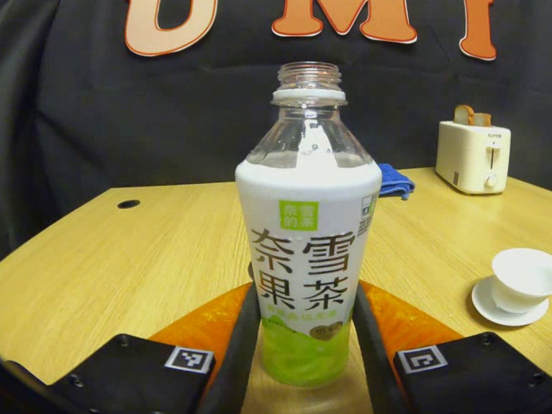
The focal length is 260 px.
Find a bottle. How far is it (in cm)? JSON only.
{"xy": [309, 173], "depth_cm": 8.8}
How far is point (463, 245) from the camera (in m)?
0.340
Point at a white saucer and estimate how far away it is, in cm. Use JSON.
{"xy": [495, 314], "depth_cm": 16.1}
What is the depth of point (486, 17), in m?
0.577
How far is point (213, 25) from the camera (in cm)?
51.3
